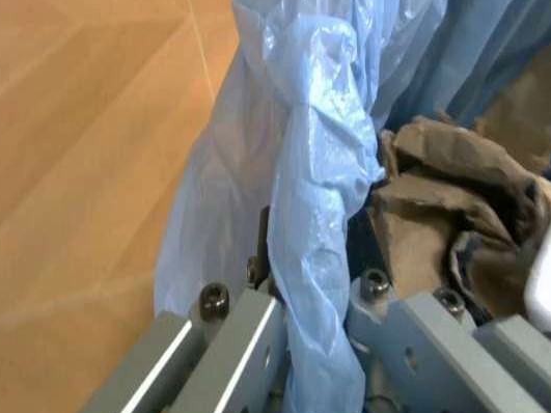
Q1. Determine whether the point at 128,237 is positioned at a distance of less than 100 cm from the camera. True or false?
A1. True

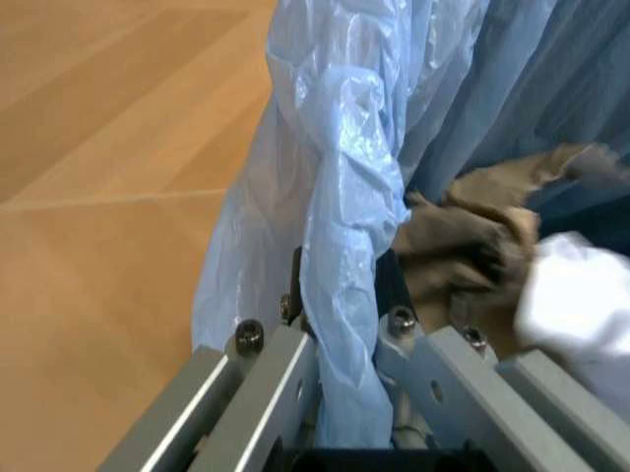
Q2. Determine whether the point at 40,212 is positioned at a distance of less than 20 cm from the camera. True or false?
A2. False

